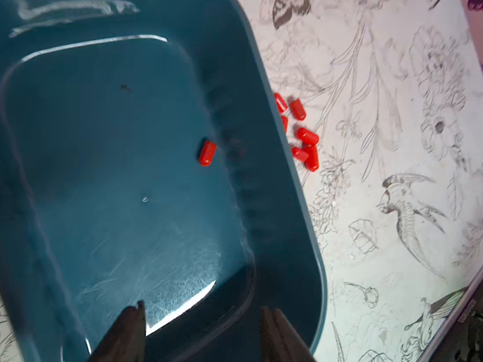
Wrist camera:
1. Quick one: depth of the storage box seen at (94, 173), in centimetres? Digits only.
19.3
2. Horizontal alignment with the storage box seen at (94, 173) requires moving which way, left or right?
left
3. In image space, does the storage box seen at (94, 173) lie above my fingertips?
yes
